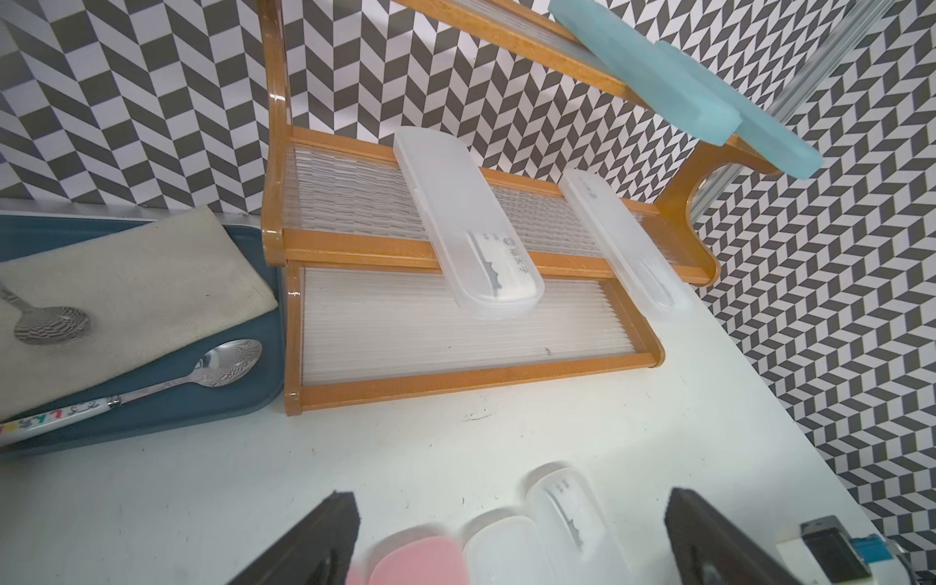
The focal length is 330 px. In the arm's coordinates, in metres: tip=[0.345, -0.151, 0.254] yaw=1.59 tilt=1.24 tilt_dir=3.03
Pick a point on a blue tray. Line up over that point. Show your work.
Blue tray: at (152, 410)
Going straight down, the gripper lands at: (386, 583)
Error right in the picture ≈ -0.207 m
Error up in the picture ≈ 0.096 m
Picture right, in the arm's axes = (cos(yaw), sin(yaw)) = (cos(1.59), sin(1.59)) = (-0.019, 1.000)
Picture up, in the arm's axes = (-sin(yaw), cos(yaw)) = (-1.000, -0.019)
Move = error right * picture right + error up * picture up = -0.207 * (-0.019, 1.000) + 0.096 * (-1.000, -0.019) = (-0.092, -0.209) m
Goal = tip + move = (0.345, -0.151) + (-0.092, -0.209) = (0.253, -0.360) m
Distance to move = sqrt((-0.092)^2 + (-0.209)^2) = 0.228 m
Already lined up (within 0.02 m)? 0.228 >= 0.02, so no
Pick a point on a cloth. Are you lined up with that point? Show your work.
Cloth: at (126, 283)
Going straight down, the gripper lands at: (386, 583)
Error right in the picture ≈ -0.277 m
Error up in the picture ≈ 0.191 m
Picture right, in the arm's axes = (cos(yaw), sin(yaw)) = (cos(1.59), sin(1.59)) = (-0.019, 1.000)
Picture up, in the arm's axes = (-sin(yaw), cos(yaw)) = (-1.000, -0.019)
Move = error right * picture right + error up * picture up = -0.277 * (-0.019, 1.000) + 0.191 * (-1.000, -0.019) = (-0.186, -0.281) m
Goal = tip + move = (0.345, -0.151) + (-0.186, -0.281) = (0.159, -0.432) m
Distance to move = sqrt((-0.186)^2 + (-0.281)^2) = 0.337 m
Lined up (within 0.02 m)? 0.337 >= 0.02, so no
